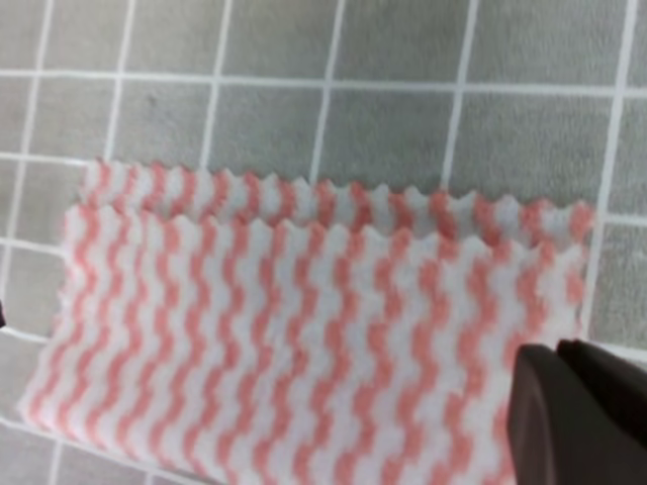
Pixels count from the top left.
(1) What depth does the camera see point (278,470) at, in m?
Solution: 0.219
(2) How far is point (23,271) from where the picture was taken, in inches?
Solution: 10.9
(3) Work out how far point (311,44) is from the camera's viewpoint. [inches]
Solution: 9.0
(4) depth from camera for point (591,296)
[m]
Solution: 0.186
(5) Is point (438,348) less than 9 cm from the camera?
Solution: no
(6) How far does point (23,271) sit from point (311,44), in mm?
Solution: 161
